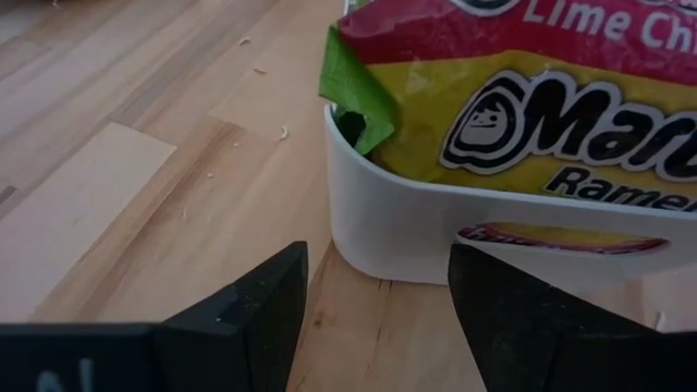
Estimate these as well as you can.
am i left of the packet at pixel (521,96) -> Yes
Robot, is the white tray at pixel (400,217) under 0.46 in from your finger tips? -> No
